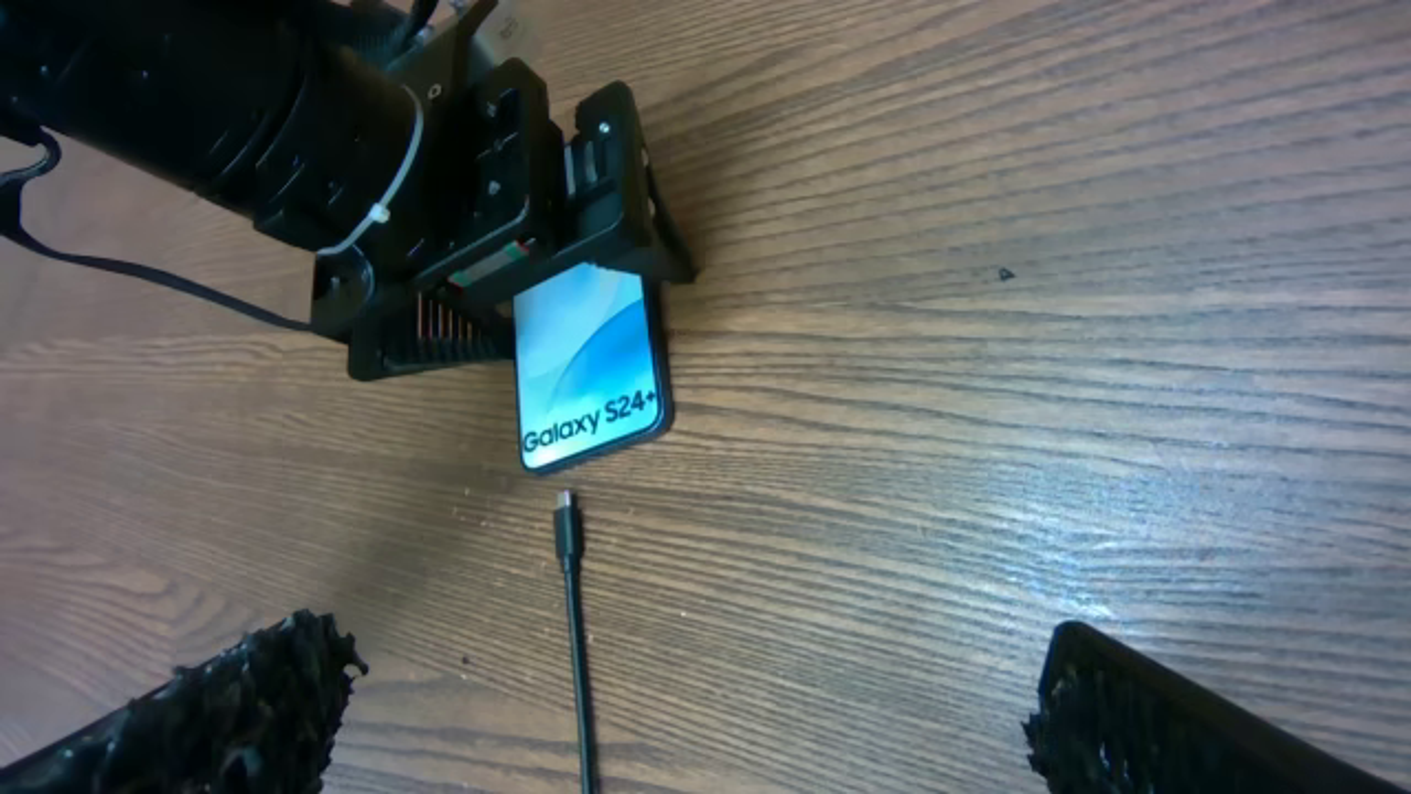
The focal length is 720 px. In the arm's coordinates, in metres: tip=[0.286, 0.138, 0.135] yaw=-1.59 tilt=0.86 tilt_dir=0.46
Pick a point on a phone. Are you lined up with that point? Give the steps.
Phone: pixel (589, 345)
Spot straight below the gripper: (927, 636)
Offset right in the picture: about -0.128 m
Offset up in the picture: about 0.117 m
Picture right, in the arm's axes = (cos(yaw), sin(yaw)) = (cos(-1.59), sin(-1.59)) = (-0.019, -1.000)
Picture up, in the arm's axes = (-sin(yaw), cos(yaw)) = (1.000, -0.019)
Move = offset right * picture right + offset up * picture up = -0.128 * (-0.019, -1.000) + 0.117 * (1.000, -0.019) = (0.119, 0.126) m
Goal = tip + move = (0.286, 0.138) + (0.119, 0.126) = (0.405, 0.264) m
Length of the move = sqrt(0.119^2 + 0.126^2) = 0.173 m
Lined up (within 0.02 m)? 0.173 >= 0.02, so no
